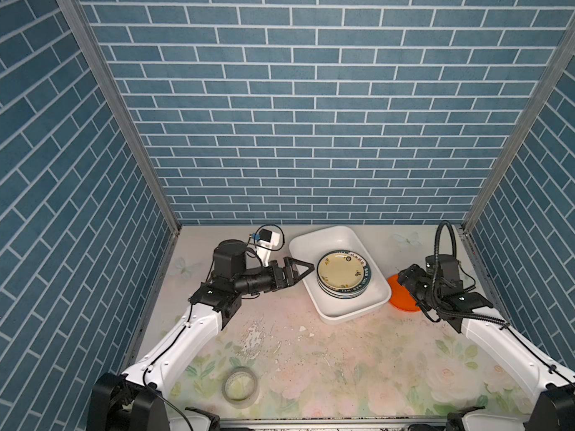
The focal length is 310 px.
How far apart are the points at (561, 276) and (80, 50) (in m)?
1.367
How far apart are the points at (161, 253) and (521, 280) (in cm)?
127.1
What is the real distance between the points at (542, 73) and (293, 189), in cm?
80.8
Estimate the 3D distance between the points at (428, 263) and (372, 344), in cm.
36.2
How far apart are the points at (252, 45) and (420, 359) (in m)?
0.976
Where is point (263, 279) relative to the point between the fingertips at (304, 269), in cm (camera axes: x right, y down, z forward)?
-8.9, 1.7, -7.6
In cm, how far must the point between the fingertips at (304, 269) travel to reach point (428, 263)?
29.1
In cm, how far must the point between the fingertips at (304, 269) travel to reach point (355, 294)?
30.0
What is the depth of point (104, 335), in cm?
84.4
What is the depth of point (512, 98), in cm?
90.2
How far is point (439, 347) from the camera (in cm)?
91.8
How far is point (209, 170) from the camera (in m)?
1.088
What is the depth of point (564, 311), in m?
0.803
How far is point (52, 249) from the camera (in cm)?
67.6
